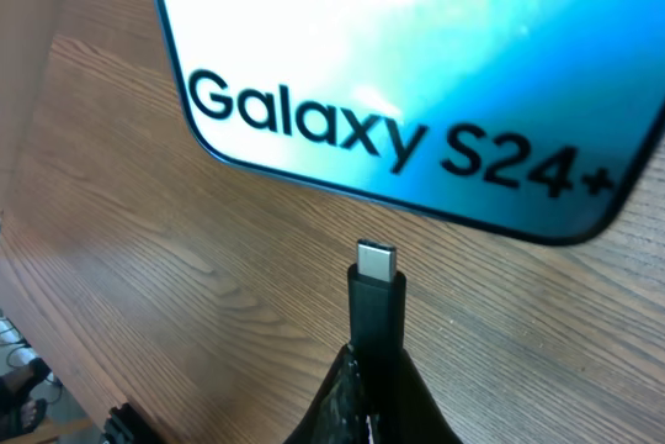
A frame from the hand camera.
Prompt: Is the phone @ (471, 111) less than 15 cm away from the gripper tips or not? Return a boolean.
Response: true

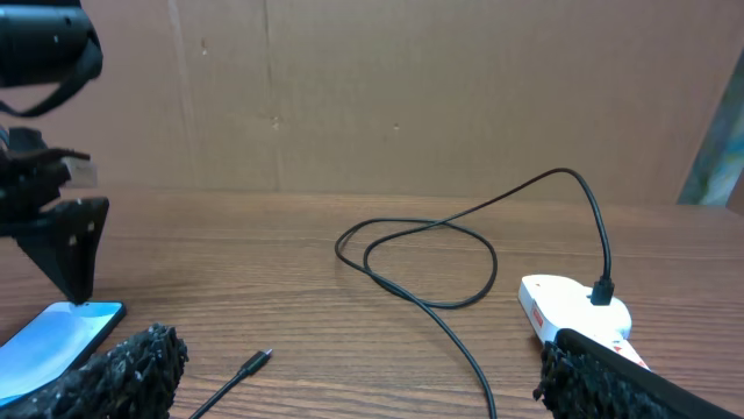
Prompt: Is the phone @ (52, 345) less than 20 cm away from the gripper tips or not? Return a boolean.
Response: false

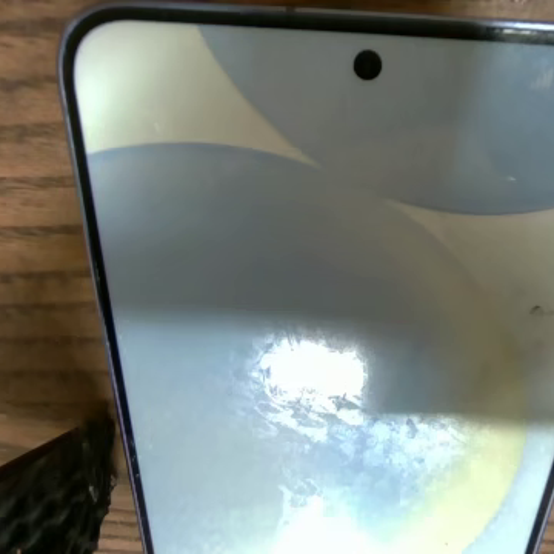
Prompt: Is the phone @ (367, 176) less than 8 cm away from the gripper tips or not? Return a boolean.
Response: true

